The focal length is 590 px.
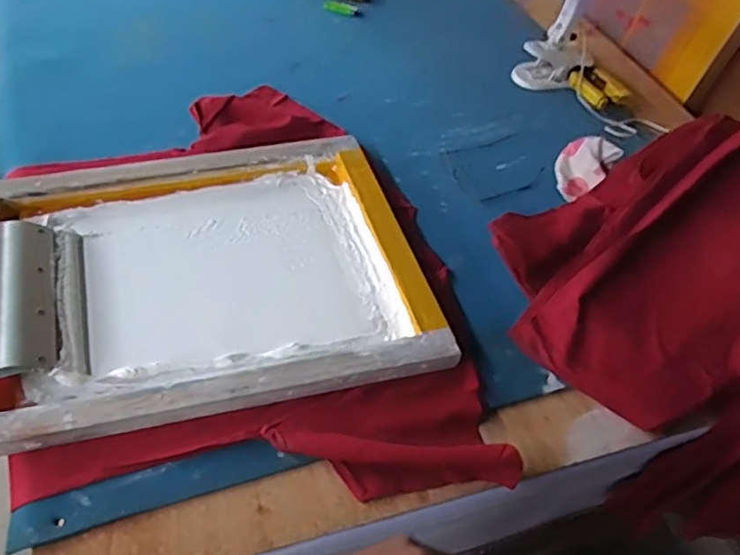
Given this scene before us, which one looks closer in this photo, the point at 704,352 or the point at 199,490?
the point at 199,490

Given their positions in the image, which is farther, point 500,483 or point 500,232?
point 500,232

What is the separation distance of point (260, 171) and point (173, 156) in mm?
150

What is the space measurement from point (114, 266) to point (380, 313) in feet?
1.290

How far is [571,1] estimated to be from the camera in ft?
3.929

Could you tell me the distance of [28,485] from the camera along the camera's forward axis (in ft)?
1.956

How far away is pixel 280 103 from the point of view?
3.731ft

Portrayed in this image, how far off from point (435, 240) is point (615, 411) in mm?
357

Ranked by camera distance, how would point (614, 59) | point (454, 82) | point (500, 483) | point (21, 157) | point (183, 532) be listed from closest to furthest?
1. point (183, 532)
2. point (500, 483)
3. point (21, 157)
4. point (454, 82)
5. point (614, 59)

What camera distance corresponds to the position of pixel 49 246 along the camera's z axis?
796 mm

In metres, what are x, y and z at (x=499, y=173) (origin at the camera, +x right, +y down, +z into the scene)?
(0.210, -0.165, 1.057)

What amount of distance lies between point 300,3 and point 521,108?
0.564 m

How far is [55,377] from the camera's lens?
0.671m

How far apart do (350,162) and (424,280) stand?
0.261 m

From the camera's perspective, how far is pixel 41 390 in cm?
66.5

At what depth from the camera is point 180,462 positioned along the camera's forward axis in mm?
628

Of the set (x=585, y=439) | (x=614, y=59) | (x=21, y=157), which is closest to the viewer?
(x=585, y=439)

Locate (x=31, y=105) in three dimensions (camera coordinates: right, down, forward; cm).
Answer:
(-62.5, -31.3, 107.3)

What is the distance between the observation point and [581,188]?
3.442 feet

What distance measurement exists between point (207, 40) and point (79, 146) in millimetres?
377

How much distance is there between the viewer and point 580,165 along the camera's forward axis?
42.08 inches

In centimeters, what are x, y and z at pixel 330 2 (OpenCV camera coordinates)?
(-10.0, -60.0, 141.5)

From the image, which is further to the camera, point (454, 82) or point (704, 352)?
point (454, 82)
